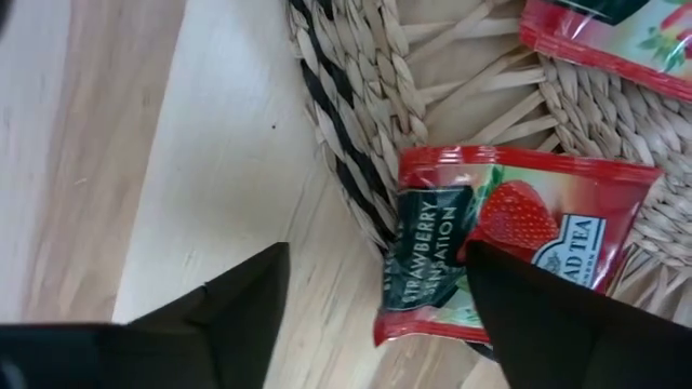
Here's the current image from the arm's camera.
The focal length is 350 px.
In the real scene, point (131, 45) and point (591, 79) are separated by 12.4 cm, point to point.
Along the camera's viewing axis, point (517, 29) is 9.1 cm out.
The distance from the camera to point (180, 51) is 9.1 cm.
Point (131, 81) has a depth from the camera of 9.3 cm.
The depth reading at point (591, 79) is 9.6 cm.
